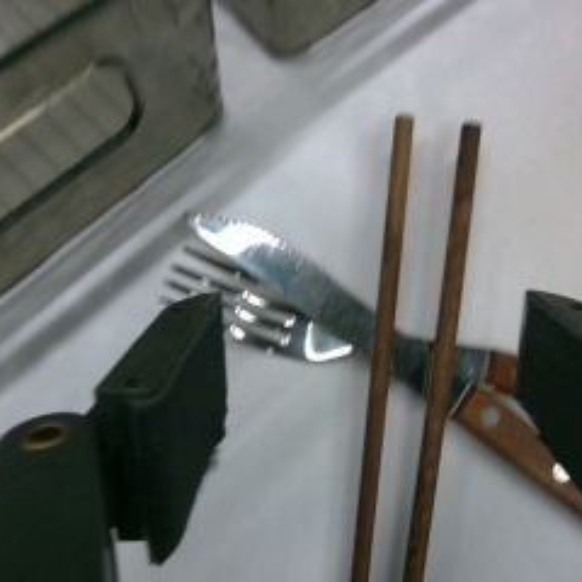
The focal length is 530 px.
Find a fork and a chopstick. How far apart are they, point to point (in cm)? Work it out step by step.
Fork: at (265, 326), depth ≈ 17.5 cm
Chopstick: at (440, 374), depth ≈ 16.8 cm
Offset across the image ≈ 5.8 cm
Depth offset = 17.5 − 16.8 = 0.7 cm
Distance = √(offset across the image² + depth offset²) = √(5.8² + 0.7²) = 5.8 cm
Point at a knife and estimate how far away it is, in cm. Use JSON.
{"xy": [299, 282], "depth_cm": 17.8}
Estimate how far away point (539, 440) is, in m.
0.163
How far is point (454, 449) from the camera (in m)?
0.170
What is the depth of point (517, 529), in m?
0.166
